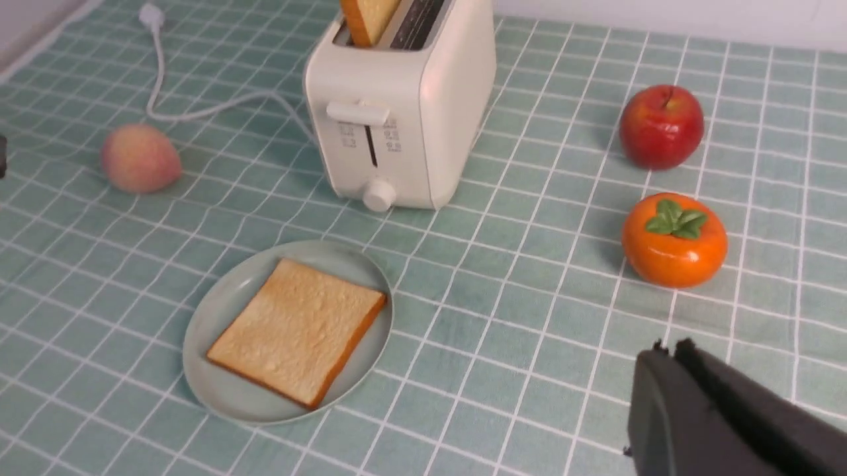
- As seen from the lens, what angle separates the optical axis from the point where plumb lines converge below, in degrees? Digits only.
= 42
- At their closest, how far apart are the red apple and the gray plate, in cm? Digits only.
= 27
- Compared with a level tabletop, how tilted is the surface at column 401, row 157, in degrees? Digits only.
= 89
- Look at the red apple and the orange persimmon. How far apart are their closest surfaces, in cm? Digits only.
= 8
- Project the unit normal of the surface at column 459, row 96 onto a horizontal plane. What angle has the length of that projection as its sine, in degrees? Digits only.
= 89
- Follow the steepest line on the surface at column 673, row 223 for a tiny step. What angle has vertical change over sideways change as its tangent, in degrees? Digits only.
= 7
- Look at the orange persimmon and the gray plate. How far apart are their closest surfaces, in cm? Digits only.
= 20
